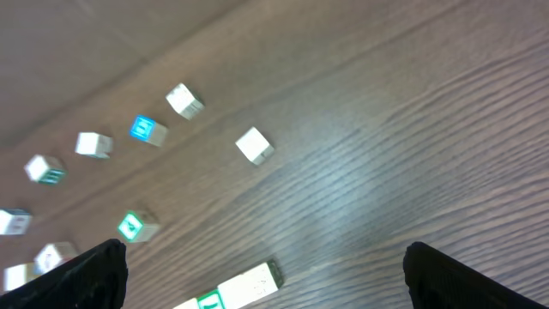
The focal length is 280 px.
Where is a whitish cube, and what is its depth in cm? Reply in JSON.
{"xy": [94, 144], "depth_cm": 38.8}
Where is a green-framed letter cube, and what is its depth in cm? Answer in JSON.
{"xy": [138, 227], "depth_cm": 33.8}
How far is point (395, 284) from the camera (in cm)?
28.1
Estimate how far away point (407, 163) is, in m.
0.304
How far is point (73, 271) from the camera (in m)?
0.070
